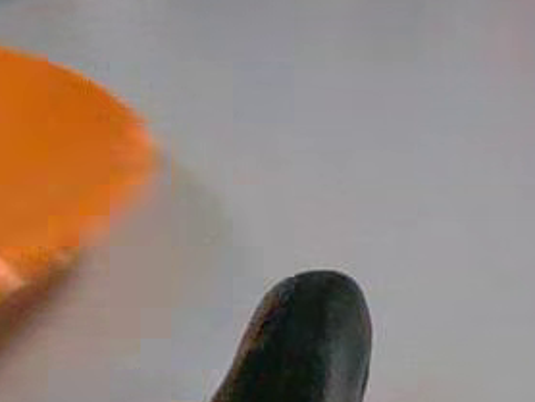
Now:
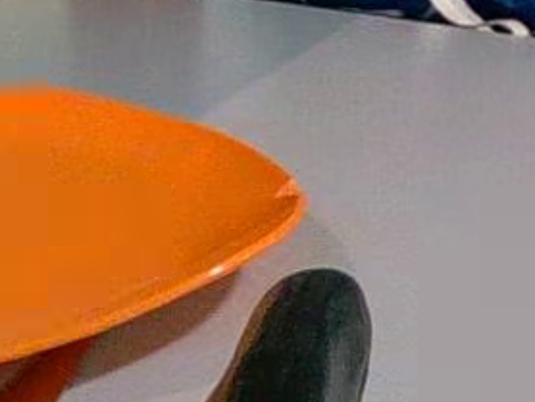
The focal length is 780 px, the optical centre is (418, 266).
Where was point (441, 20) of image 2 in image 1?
out of view
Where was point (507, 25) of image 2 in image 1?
out of view
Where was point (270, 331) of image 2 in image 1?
on the gripper
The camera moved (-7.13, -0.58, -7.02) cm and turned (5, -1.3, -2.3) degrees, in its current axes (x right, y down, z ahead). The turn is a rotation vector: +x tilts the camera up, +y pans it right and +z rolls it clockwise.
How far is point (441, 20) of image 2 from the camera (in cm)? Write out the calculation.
Match in image 1: out of view, so can't triangulate
Estimated depth ≈ 86.4 cm
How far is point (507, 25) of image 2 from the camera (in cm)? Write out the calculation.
Match in image 1: out of view, so can't triangulate
Estimated depth ≈ 80.2 cm
